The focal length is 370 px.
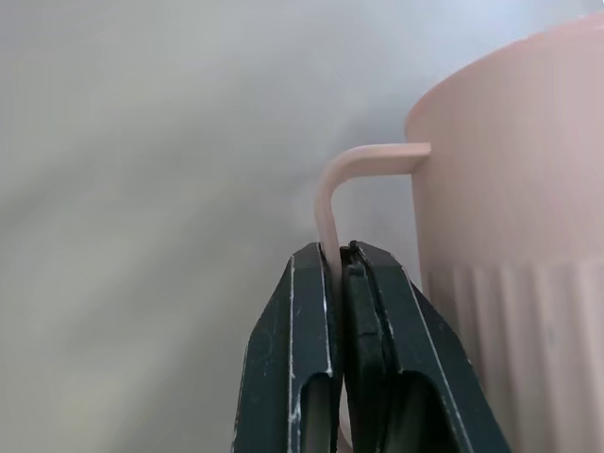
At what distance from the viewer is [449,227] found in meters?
0.079

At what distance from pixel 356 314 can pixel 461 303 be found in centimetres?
2.5

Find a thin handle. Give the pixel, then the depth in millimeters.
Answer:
(368, 159), 87 millimeters

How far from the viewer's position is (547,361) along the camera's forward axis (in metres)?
0.063

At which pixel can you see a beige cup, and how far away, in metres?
[518, 188], 0.070 metres

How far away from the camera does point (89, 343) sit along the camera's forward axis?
0.340ft

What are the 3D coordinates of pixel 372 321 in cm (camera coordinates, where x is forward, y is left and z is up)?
(6.5, -1.3, -1.7)

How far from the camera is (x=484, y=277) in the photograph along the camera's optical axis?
0.236 ft

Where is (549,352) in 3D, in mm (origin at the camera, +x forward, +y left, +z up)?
(63, -43, -22)

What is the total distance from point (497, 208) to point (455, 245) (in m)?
0.011

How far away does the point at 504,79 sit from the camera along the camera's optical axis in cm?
7.5

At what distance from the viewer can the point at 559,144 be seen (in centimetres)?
6.8

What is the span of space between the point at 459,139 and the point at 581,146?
2.1cm

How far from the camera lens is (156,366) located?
0.340 feet

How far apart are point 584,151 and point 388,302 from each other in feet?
0.148

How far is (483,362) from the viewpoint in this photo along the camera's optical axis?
7.1 cm
